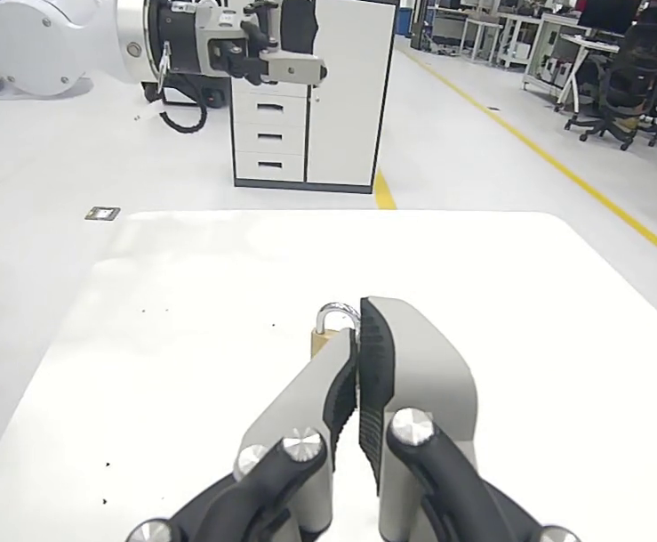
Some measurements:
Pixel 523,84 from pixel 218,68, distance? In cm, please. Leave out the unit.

532

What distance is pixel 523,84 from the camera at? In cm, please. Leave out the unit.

484

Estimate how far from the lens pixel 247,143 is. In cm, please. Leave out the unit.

210

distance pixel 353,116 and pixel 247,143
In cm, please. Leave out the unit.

51

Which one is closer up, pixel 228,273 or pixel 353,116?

pixel 228,273

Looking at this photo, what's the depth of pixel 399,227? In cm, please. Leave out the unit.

56

